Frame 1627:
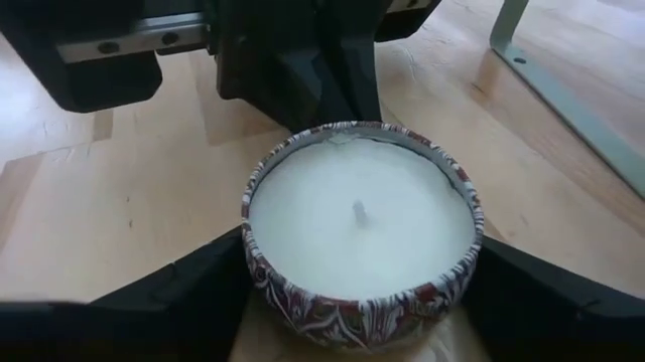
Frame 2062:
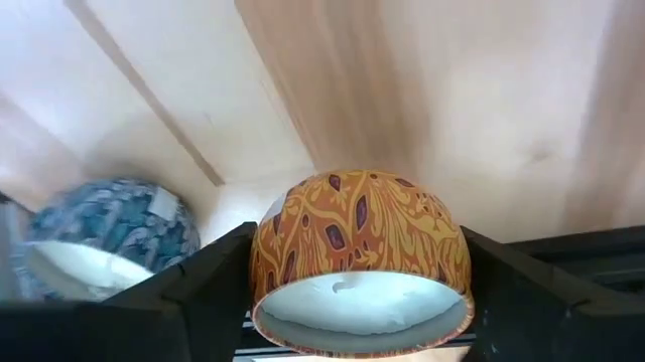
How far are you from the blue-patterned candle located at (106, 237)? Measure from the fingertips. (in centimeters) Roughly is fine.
8

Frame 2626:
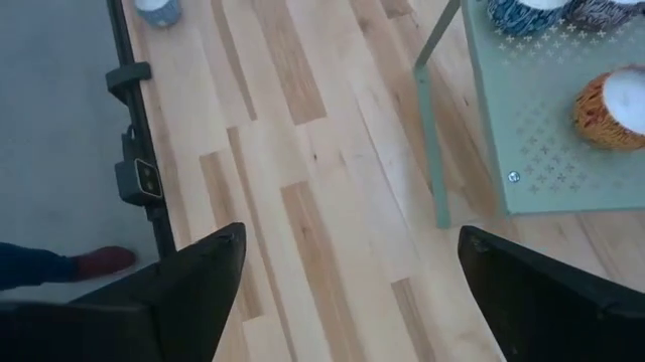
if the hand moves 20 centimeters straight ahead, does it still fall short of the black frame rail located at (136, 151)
yes

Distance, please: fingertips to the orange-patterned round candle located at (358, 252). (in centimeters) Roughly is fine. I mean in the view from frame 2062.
4

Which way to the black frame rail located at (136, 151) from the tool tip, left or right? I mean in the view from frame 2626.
left

